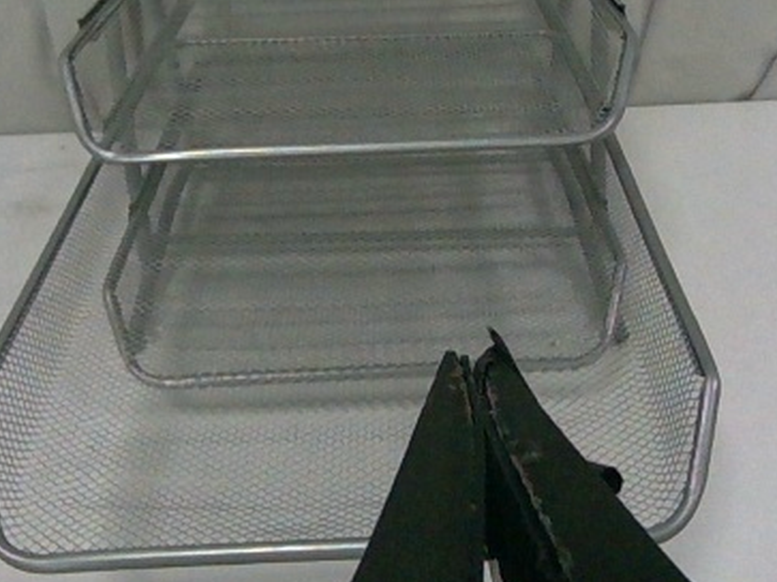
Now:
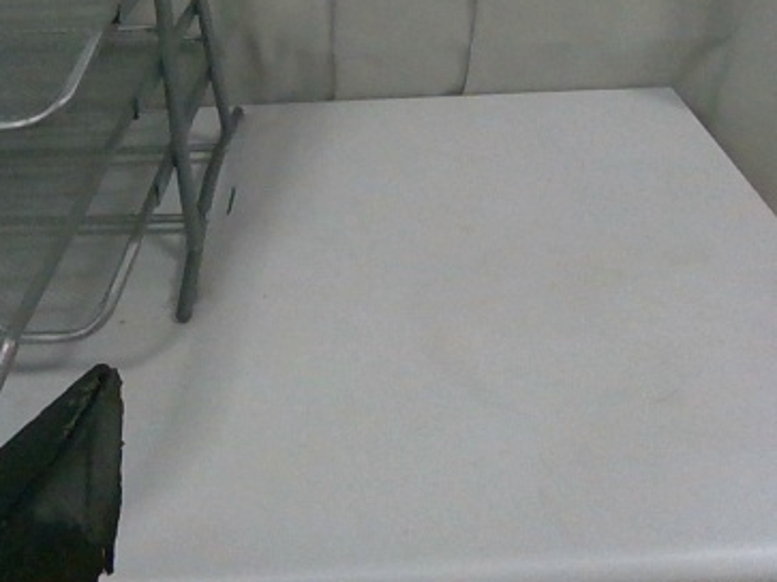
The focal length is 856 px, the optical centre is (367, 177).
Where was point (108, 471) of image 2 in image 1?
on the gripper
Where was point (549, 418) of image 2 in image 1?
hidden
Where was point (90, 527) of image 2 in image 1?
on the gripper
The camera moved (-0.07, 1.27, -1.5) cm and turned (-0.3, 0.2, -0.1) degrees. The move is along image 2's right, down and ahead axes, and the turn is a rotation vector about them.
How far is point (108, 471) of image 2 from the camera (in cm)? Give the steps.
Same point in image 1: it moves with the camera, so can't triangulate
Depth ≈ 9.4 cm
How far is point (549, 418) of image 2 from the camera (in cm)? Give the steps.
Same point in image 1: hidden, so can't triangulate
Depth ≈ 44.3 cm
